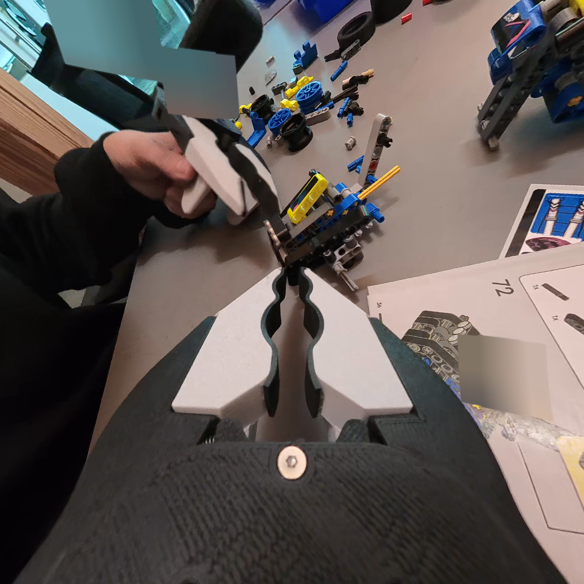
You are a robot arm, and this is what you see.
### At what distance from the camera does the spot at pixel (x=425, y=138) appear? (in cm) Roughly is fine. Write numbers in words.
Eighteen centimetres

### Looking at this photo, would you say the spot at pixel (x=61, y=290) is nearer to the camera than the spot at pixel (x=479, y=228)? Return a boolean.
False

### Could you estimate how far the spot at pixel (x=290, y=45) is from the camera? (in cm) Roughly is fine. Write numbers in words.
Forty centimetres

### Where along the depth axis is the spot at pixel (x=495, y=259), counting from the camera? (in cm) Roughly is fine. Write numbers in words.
Thirteen centimetres

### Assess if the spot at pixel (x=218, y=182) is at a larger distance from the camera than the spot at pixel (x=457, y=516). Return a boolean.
True

